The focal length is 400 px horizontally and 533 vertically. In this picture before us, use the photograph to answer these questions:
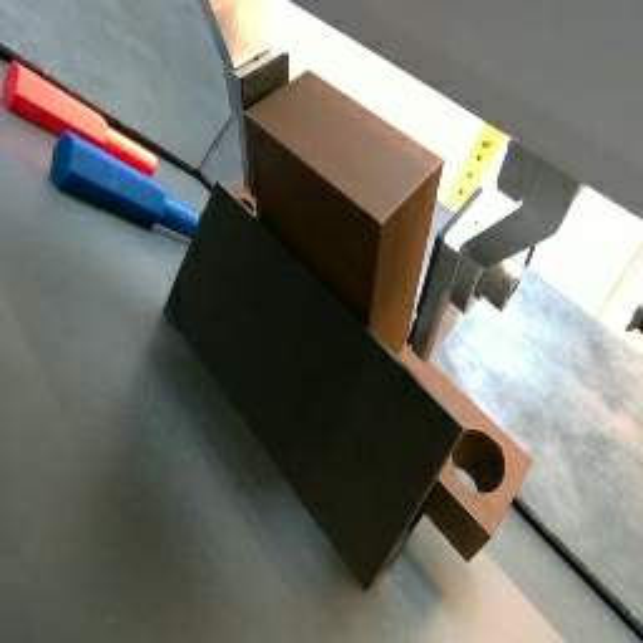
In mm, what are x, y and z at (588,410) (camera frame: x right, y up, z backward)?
(242, -57, -343)

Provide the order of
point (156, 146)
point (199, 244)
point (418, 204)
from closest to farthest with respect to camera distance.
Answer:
point (418, 204) < point (199, 244) < point (156, 146)

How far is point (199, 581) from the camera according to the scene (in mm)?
87

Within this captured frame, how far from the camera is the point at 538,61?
0.254 feet

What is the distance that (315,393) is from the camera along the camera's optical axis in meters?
0.13

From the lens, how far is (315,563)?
11.5 cm

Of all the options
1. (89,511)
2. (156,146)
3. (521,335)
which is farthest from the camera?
(156,146)

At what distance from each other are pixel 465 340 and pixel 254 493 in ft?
1.00

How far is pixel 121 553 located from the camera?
0.262ft

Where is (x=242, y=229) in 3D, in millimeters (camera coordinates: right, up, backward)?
(-28, 28, -154)

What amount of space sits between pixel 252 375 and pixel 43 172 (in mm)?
146

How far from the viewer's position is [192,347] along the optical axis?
0.536ft

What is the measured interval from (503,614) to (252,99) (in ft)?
0.67

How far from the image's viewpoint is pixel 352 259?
0.12 m

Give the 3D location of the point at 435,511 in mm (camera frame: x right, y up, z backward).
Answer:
(47, -55, -152)

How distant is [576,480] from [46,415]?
0.36 meters

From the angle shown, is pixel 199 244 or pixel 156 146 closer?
pixel 199 244

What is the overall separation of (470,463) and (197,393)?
0.12 meters

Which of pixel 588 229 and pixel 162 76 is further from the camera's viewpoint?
pixel 588 229

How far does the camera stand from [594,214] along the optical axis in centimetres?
60.2

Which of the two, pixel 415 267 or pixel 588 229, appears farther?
pixel 588 229

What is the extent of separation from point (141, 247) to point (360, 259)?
142 mm

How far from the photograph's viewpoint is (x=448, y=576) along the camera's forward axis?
0.16 metres
